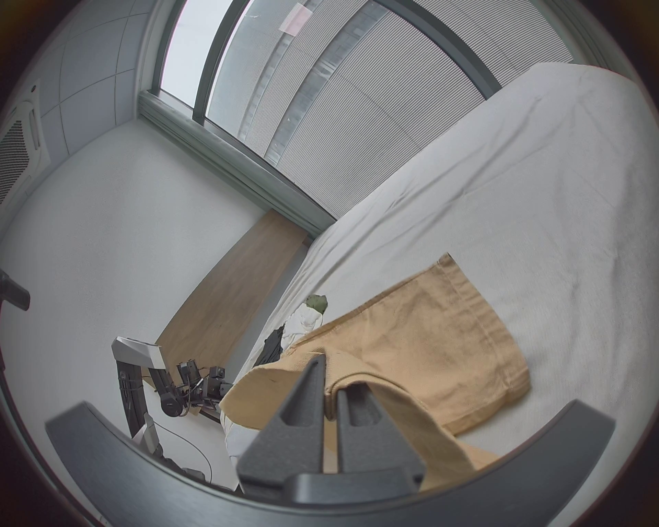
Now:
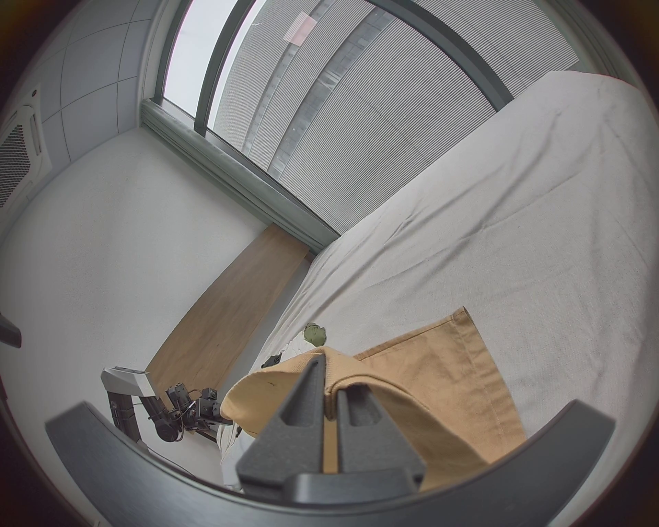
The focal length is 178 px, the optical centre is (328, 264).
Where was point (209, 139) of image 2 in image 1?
[208, 128]
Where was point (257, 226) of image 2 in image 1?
[256, 212]
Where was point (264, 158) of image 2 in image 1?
[260, 147]
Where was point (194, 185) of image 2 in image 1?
[193, 174]
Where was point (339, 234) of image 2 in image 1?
[336, 218]
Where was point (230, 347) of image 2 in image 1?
[233, 327]
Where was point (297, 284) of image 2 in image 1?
[295, 267]
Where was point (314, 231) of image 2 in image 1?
[313, 216]
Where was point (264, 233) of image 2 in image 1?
[263, 219]
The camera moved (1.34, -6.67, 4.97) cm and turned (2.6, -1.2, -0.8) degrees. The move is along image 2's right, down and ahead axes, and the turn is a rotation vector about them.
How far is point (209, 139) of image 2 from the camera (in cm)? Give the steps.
In image 1: (208, 128)
Lens distortion: too large to triangulate
Estimated depth: about 114.1 cm
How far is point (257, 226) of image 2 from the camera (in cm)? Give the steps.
In image 1: (256, 212)
Lens distortion: small
Corrected for the turn = (256, 212) rotated by (-2.6, 1.2, 0.8) degrees = (262, 220)
Parallax in y = 220 - 226 = -6 px, too small to triangulate
Estimated depth: about 143.5 cm
